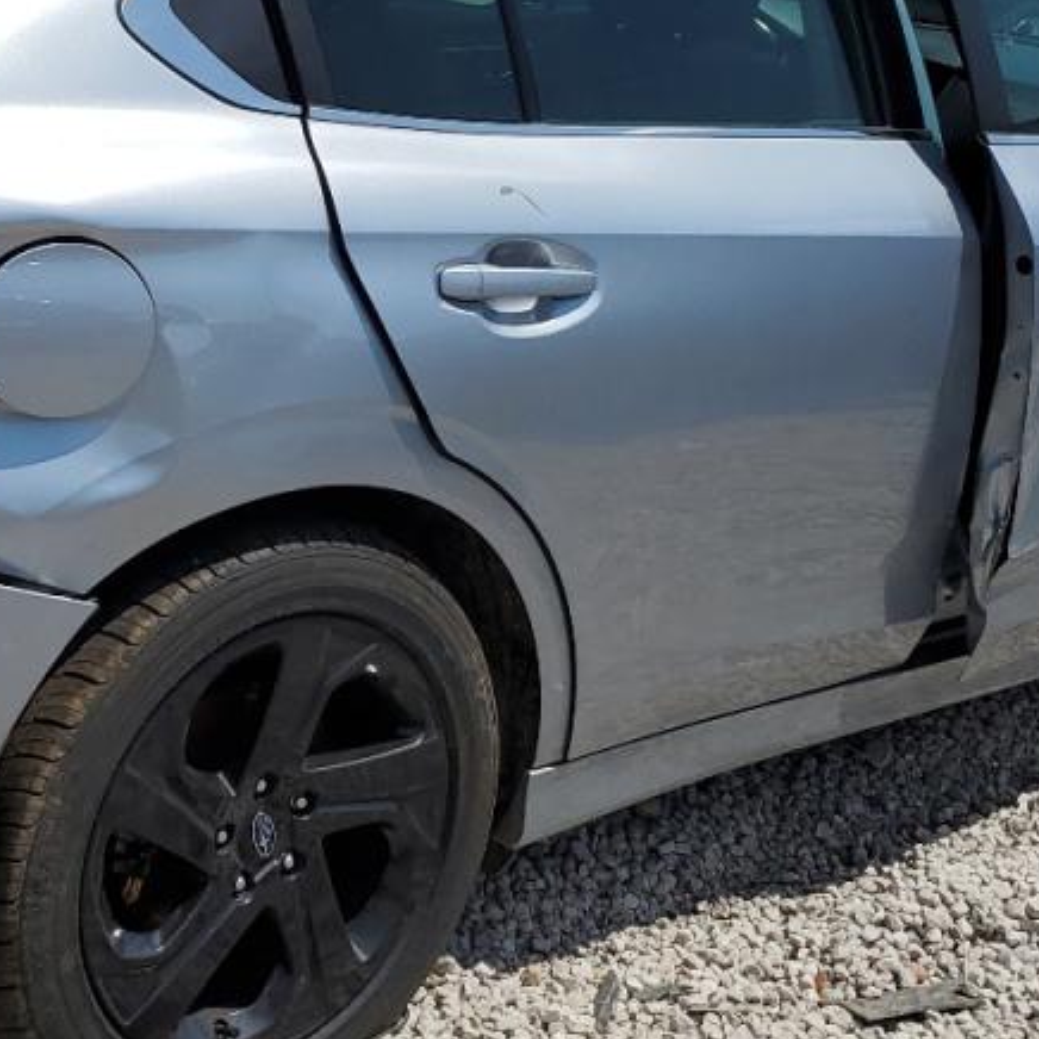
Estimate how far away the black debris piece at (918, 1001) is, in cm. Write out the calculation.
Edges: (850, 1018), (974, 989)
Real size ~ 17.8 cm
Apparent size = sqrt((974 - 850)**2 + (1018 - 989)**2) = 127 px
Focal length ~ 2410 px
Distance from the camera = focal length * real size / apparent size = 2410 * 17.8 / 127 = 337.8 cm
